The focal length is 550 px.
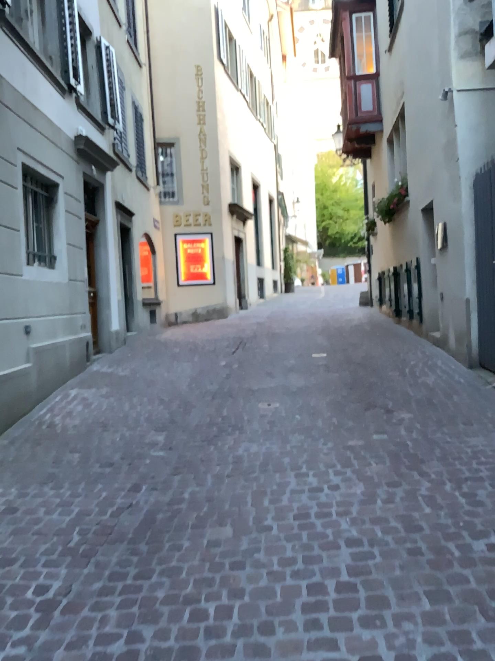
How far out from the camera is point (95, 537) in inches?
109

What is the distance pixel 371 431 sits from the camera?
4.08m

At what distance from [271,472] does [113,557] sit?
1185mm

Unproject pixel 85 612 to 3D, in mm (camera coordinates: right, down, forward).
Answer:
(-631, 1128, 2168)

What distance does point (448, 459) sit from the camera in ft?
11.1

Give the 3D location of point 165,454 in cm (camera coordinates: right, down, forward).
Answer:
(-58, 94, 397)

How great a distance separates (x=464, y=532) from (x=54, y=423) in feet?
11.6

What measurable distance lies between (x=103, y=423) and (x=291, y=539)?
2.66 meters

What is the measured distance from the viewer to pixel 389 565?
7.43 ft

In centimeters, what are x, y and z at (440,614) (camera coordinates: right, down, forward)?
(68, 102, 193)

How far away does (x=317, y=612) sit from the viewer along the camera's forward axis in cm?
201

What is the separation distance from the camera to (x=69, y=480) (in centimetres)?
352

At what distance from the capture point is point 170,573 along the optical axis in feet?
7.82

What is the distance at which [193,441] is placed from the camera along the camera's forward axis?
423 centimetres

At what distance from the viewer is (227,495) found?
3160 mm

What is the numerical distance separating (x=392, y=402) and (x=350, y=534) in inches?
95.3
